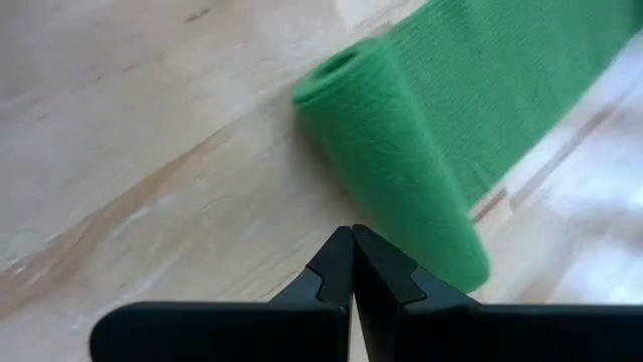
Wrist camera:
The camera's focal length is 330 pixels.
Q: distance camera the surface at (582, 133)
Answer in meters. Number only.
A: 0.209
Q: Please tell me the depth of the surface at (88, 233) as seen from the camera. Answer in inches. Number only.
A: 3.7
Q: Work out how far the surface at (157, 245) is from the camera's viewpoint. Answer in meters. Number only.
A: 0.104
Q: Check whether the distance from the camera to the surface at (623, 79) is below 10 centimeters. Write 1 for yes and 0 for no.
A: 0
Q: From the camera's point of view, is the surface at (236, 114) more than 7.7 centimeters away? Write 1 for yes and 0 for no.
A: 1
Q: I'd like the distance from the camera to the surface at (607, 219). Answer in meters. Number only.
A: 0.250
